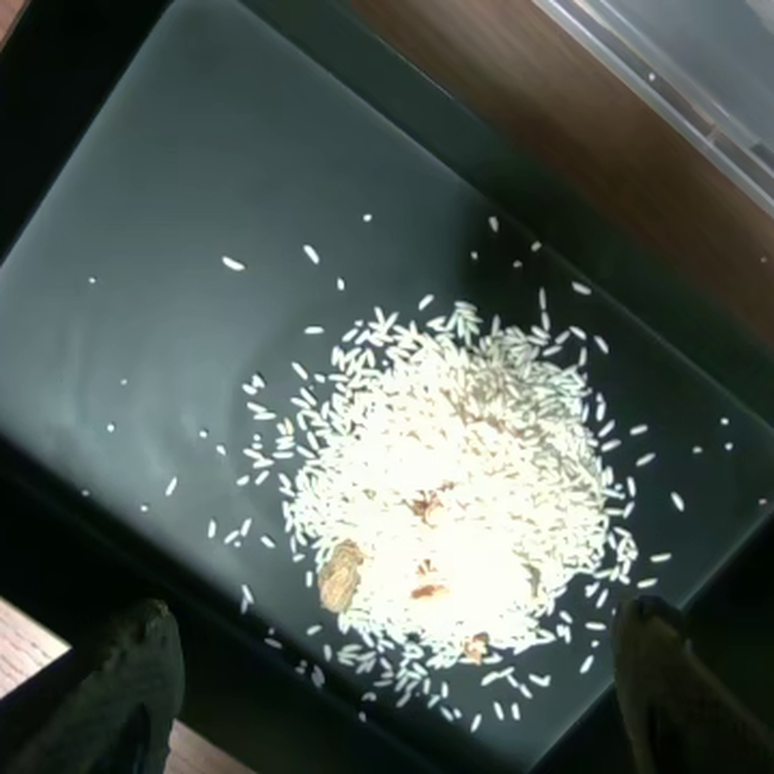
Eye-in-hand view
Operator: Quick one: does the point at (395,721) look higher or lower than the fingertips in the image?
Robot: Lower.
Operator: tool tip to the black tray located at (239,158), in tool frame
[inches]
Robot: Left 1.8 in, up 1.6 in and forward 5.9 in.
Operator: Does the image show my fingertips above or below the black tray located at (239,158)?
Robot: Below.
